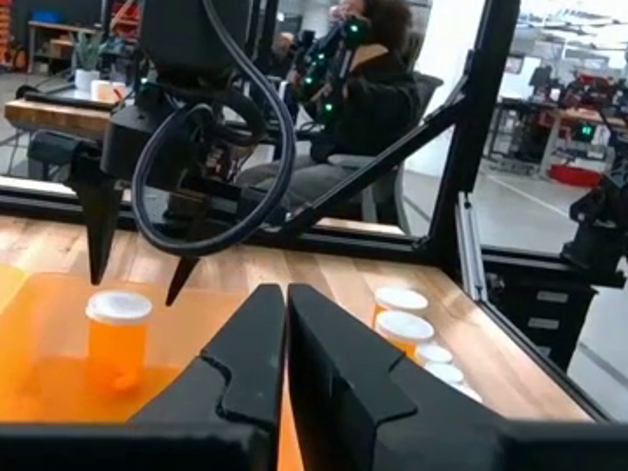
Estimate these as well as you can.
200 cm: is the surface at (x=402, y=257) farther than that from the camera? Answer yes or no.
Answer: No.
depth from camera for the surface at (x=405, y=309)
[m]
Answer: 0.536 m.
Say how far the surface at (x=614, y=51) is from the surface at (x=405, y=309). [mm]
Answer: 5549 mm.
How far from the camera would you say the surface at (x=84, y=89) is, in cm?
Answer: 202.2 cm.
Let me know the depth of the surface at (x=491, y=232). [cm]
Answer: 382.6 cm.
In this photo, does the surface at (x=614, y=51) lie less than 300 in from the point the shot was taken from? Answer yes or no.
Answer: Yes.
